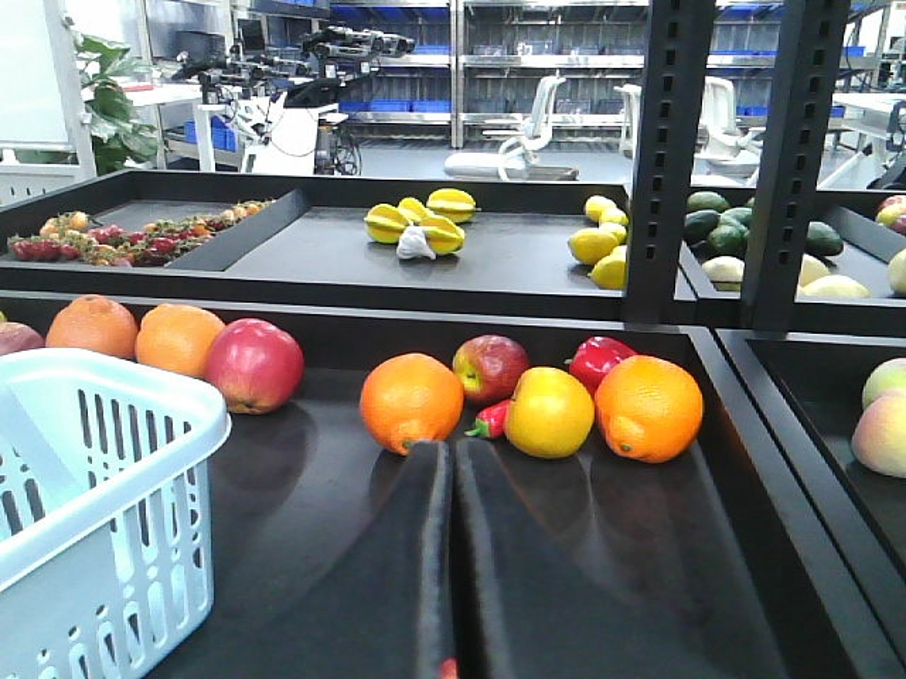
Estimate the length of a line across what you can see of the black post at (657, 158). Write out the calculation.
True size ≈ 6.2 cm
Edges: (635, 156), (693, 163)
Size in pixels = √((693 - 635)² + (163 - 156)²) = 58 px
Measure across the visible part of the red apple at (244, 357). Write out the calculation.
True size ≈ 9.3 cm
Edges: (220, 333), (287, 400)
Size in pixels = √((287 - 220)² + (400 - 333)²) = 95 px
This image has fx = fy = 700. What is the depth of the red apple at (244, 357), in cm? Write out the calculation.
Distance = focal length × true size / size in pixels = 700 × 9.3 / 95 = 68.5 cm
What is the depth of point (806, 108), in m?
0.684
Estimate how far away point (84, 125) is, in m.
1.498
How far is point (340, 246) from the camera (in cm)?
129.2
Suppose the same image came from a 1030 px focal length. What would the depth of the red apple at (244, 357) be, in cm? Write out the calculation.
Distance = focal length × true size / size in pixels = 1030 × 9.3 / 95 = 100.8 cm
